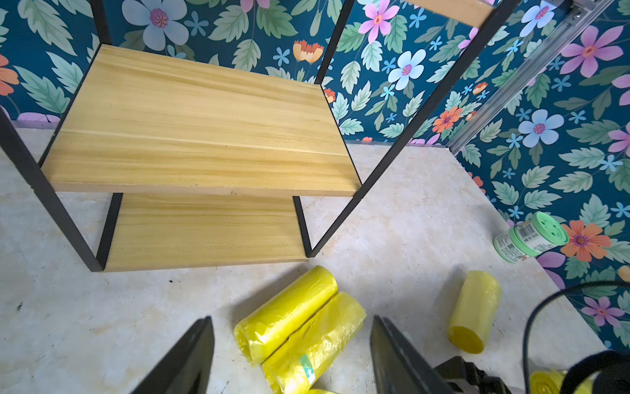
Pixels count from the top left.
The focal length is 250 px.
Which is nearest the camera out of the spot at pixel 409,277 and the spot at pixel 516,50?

the spot at pixel 409,277

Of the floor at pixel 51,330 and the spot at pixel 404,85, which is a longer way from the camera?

the spot at pixel 404,85

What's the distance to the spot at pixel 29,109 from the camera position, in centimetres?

36.5 cm

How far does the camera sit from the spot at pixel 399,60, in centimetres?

55.3 cm

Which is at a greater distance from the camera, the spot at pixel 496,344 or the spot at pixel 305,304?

the spot at pixel 496,344

